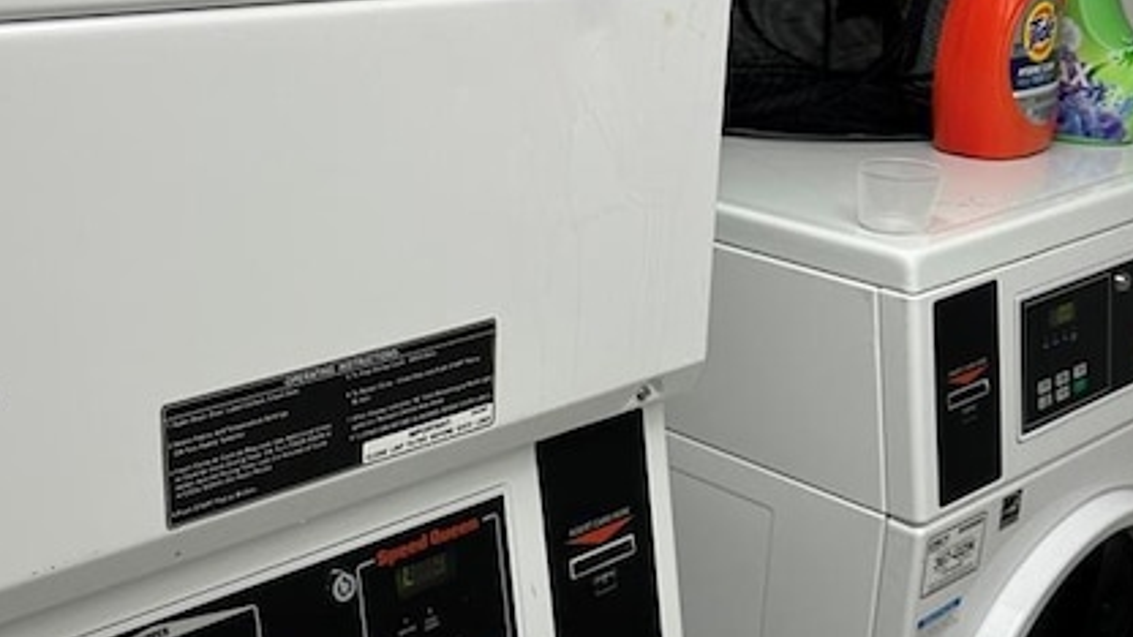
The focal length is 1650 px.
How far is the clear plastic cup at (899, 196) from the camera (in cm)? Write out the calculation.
Endpoints: (857, 194), (939, 194)
Physical size ≈ 8.4 cm
Apparent size = 939 − 857 = 82 px
Distance = focal length × physical size / apparent size = 1650 × 8.4 / 82 = 169.0 cm
